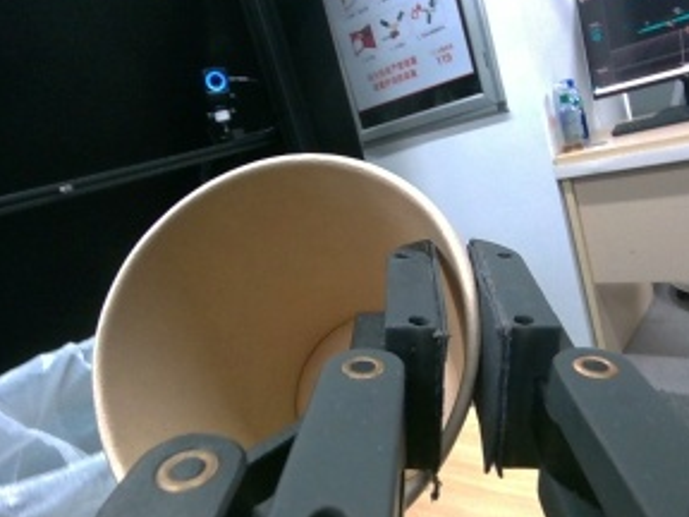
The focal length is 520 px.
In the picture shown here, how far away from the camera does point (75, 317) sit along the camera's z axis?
1.36 meters

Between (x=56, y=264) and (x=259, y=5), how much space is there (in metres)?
0.93

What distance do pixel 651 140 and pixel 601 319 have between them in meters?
0.59

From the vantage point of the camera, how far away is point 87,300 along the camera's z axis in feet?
4.54

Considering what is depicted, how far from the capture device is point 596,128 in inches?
65.82

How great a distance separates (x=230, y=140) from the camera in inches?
64.63

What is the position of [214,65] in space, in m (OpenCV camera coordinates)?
(-0.390, -0.586, 1.624)

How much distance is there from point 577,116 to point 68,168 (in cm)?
138.6

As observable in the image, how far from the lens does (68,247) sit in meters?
1.35

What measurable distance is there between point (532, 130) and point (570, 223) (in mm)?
307

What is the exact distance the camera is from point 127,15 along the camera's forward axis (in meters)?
1.47

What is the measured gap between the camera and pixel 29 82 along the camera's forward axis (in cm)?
131.2

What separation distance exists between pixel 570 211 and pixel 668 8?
2.264 feet

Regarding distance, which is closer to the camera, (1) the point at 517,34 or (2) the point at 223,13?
(1) the point at 517,34

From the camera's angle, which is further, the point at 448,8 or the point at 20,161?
the point at 448,8

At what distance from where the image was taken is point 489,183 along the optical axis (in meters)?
1.65

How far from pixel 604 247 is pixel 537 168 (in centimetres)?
31.5

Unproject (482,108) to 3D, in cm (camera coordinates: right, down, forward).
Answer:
(42.3, -45.9, 154.9)

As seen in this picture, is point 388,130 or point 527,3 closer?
point 527,3

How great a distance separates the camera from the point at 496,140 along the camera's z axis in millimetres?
1575

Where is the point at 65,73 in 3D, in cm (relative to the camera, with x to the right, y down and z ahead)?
(-68.5, -46.1, 136.4)
